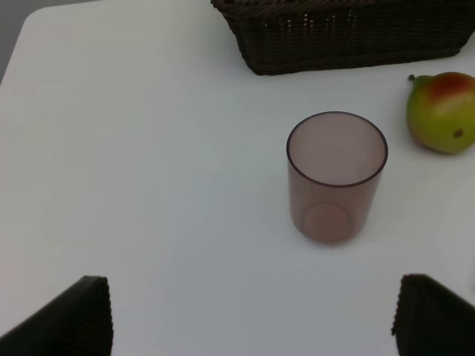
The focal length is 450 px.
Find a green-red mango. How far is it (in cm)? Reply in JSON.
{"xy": [442, 111], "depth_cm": 40.2}
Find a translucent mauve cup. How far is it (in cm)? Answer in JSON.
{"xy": [336, 176], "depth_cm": 37.9}
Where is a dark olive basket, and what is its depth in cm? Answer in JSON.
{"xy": [349, 37], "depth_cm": 46.0}
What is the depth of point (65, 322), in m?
0.095
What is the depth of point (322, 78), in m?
0.503
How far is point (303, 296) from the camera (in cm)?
36.3
